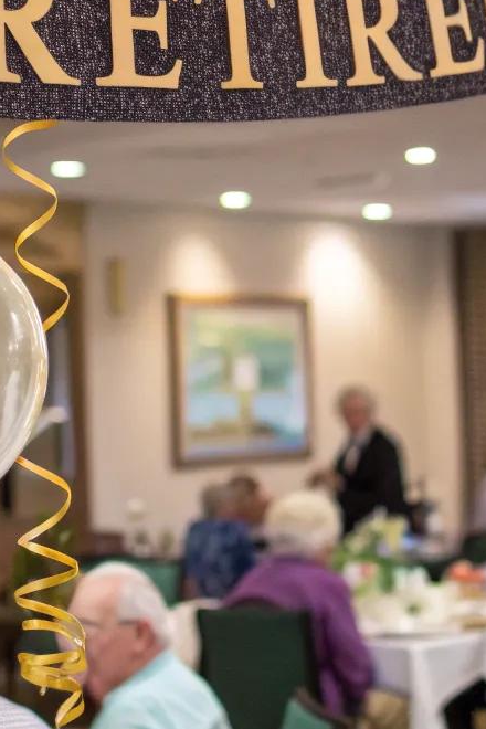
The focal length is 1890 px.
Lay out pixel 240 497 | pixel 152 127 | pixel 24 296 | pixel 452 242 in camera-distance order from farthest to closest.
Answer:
pixel 452 242 > pixel 240 497 > pixel 152 127 > pixel 24 296

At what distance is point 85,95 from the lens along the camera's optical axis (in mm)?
1887

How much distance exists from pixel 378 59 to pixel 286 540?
4.69 metres

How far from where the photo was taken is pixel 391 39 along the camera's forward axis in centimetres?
213

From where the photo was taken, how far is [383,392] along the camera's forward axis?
1469cm

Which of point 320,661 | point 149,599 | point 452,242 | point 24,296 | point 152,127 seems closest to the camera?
point 24,296

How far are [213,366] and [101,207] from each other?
1.43 meters

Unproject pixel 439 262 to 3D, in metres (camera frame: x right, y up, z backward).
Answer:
(1.59, 0.83, -15.34)

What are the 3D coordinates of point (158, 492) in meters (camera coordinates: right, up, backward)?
(-0.54, -0.82, -12.26)

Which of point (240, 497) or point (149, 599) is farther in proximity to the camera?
point (240, 497)

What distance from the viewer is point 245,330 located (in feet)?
42.9

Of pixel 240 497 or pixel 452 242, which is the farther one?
pixel 452 242

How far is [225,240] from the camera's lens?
13.1 meters

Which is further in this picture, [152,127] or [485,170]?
[485,170]

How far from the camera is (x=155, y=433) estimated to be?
12.3 metres

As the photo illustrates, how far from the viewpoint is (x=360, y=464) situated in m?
11.3

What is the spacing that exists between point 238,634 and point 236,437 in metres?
6.49

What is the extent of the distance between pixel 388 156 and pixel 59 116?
28.0ft

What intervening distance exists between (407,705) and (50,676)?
4951 millimetres

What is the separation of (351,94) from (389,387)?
12.7m

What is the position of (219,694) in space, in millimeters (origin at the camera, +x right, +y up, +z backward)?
(-81, -1110, -6509)

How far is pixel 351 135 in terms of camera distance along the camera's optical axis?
916cm

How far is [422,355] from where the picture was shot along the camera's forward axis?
1523cm
